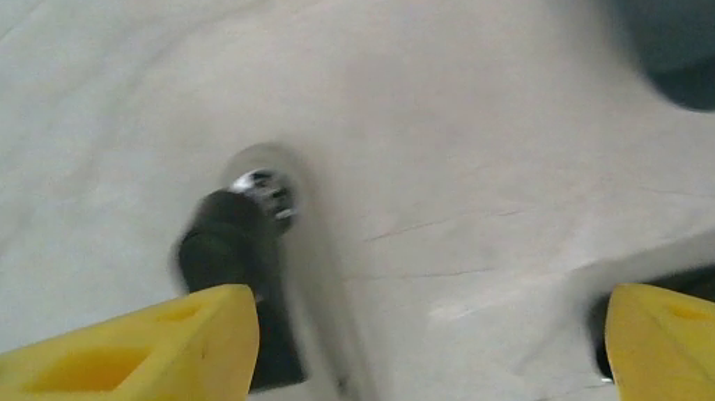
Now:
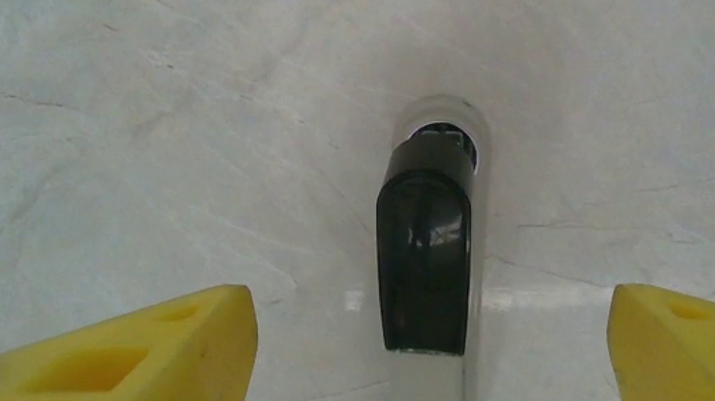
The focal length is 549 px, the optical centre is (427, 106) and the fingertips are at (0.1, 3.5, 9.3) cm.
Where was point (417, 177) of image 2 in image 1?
[203, 235]
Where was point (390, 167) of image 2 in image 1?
[186, 222]
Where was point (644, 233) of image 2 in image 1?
[473, 215]
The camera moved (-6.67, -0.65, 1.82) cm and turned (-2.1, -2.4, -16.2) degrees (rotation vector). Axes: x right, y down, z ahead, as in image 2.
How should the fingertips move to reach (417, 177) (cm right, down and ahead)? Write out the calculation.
Same point in image 1: (203, 235)
Lens distortion: small
With the camera's turn undone = (203, 235) rotated by (2.1, 2.4, 16.2) degrees = (207, 150)
Disparity in x = 207 - 417 = -210 px
Pixels from centre = 207 - 427 = -220 px
Depth = (focal length * move right - pixels from centre * move ahead) / disparity = (549 * (-6.67) - (-220) * 1.82) / (-210) = (-3661.83 - (-400.4)) / (-210) = -3261.43 / (-210) = 15.5 cm
Right of the camera = (x - centre x) * depth / focal length = (417 - 427) * 15.5 / 549 = -0.3 cm
Down from the camera = (y - centre y) * depth / focal length = (177 - 106) * 15.5 / 549 = 2.0 cm
From the fingertips = (right, down, depth) - fingertips = (-0.3, 2.0, 15.5) - (0.1, 3.5, 9.3) = (-0.4, -1.5, 6.2) cm
Between the fingers? no
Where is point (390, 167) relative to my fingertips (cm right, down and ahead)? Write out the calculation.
Same point in image 1: (186, 222)
Lens distortion: small
With the camera's turn undone = (186, 222) rotated by (2.1, 2.4, 16.2) degrees = (194, 133)
Disparity in x = 194 - 390 = -196 px
Pixels from centre = 194 - 427 = -233 px
Depth = (focal length * move right - pixels from centre * move ahead) / disparity = (549 * (-6.67) - (-233) * 1.82) / (-196) = (-3661.83 - (-424.06)) / (-196) = -3237.77 / (-196) = 16.5 cm
Right of the camera = (x - centre x) * depth / focal length = (390 - 427) * 16.5 / 549 = -1.1 cm
Down from the camera = (y - centre y) * depth / focal length = (167 - 106) * 16.5 / 549 = 1.8 cm
From the fingertips = (right, down, depth) - fingertips = (-1.1, 1.8, 16.5) - (0.1, 3.5, 9.3) = (-1.2, -1.7, 7.2) cm
Between the fingers? no
